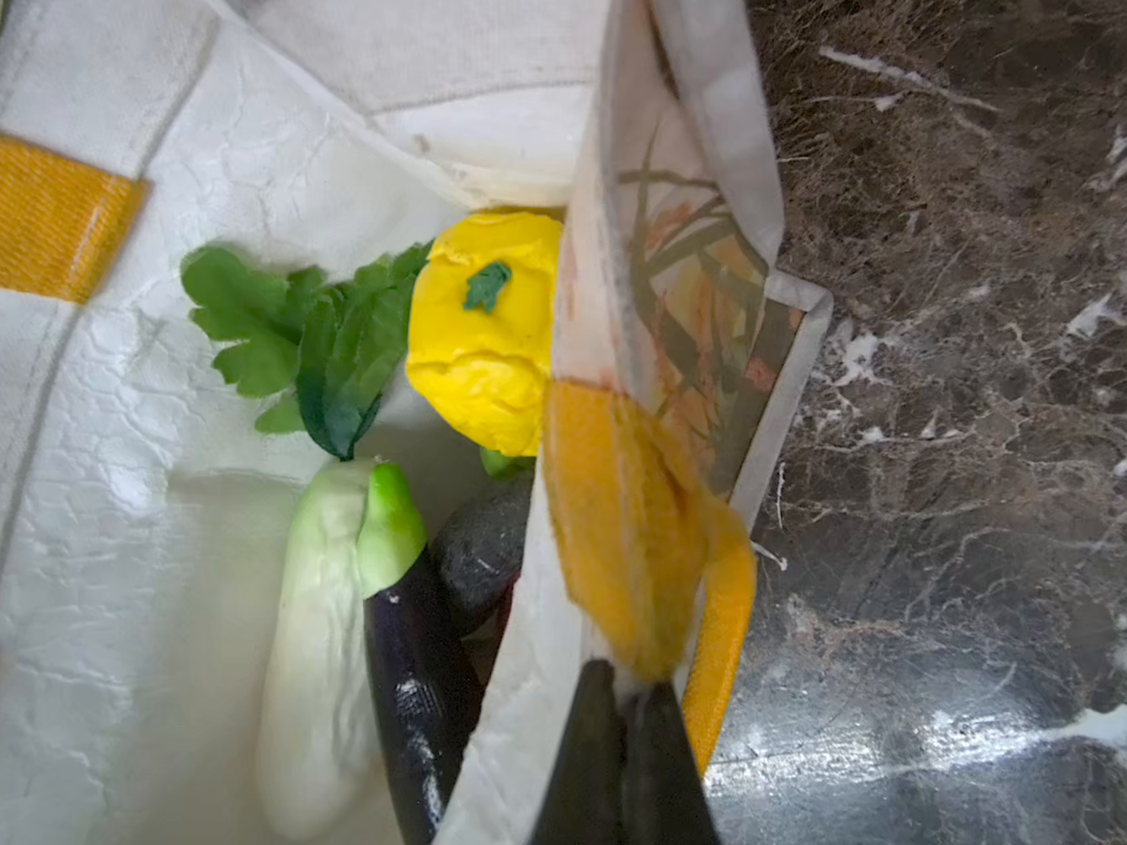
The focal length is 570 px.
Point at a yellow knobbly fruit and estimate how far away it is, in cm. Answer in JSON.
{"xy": [488, 327], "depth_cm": 13.9}
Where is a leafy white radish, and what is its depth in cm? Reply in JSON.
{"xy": [321, 632], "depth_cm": 20.5}
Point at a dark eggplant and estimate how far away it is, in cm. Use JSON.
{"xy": [420, 676], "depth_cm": 19.1}
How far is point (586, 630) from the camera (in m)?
0.084
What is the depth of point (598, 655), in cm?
8.2
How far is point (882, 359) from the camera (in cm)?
25.7
